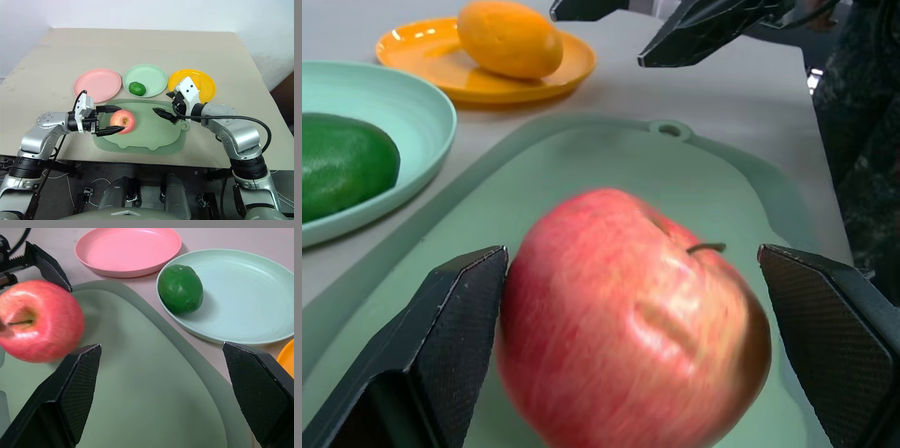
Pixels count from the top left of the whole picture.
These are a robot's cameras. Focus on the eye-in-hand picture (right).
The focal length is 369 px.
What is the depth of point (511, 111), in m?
0.297
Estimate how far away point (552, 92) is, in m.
0.306
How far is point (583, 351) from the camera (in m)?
0.074
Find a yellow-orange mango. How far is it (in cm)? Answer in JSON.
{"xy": [510, 38], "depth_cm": 30.2}
